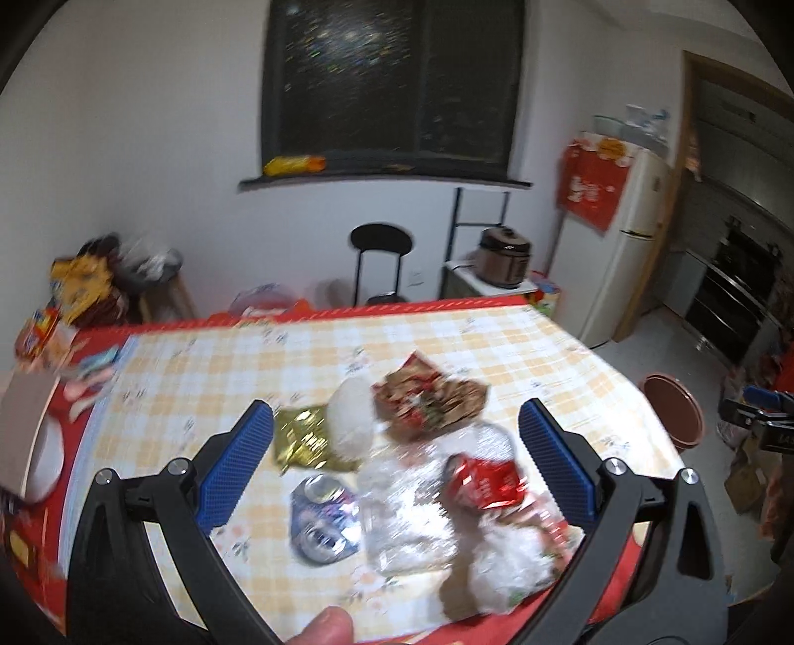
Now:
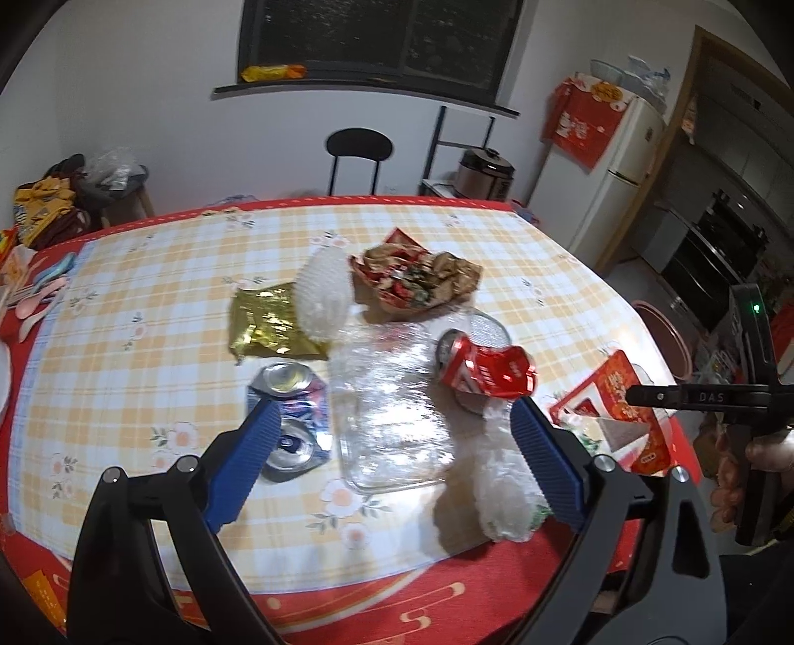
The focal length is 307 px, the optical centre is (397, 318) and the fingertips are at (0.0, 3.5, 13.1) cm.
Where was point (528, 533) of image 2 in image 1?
[510, 609]
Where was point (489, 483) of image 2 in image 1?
[477, 577]
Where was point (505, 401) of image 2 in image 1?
[498, 510]
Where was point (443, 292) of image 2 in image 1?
[453, 415]
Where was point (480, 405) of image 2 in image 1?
[477, 514]
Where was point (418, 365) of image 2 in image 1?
[431, 478]
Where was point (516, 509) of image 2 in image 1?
[496, 596]
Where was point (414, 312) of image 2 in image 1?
[429, 430]
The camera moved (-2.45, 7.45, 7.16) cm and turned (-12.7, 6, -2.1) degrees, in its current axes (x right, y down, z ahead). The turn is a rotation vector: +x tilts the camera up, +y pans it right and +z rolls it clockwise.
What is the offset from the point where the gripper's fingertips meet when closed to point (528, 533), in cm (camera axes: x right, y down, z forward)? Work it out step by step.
Same point in image 1: (510, 609)
Lens distortion: too large to triangulate
Depth ≈ 17.2 cm
Right of the camera ≈ 9.9 cm
Down from the camera ≈ 16.2 cm
From the fingertips = (right, down, depth) - fingertips = (9.9, 16.2, 17.2) - (0.0, 3.5, 13.1) = (9.9, 12.7, 4.1) cm
If I closed now, would that point be between the fingertips? no
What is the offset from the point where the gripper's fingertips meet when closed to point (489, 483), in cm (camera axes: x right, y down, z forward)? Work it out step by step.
Same point in image 1: (477, 577)
Lens distortion: too large to triangulate
Depth ≈ 19.2 cm
Right of the camera ≈ 6.7 cm
Down from the camera ≈ 12.0 cm
From the fingertips = (right, down, depth) - fingertips = (6.7, 12.0, 19.2) - (0.0, 3.5, 13.1) = (6.7, 8.5, 6.1) cm
If I closed now, would that point be between the fingertips? no
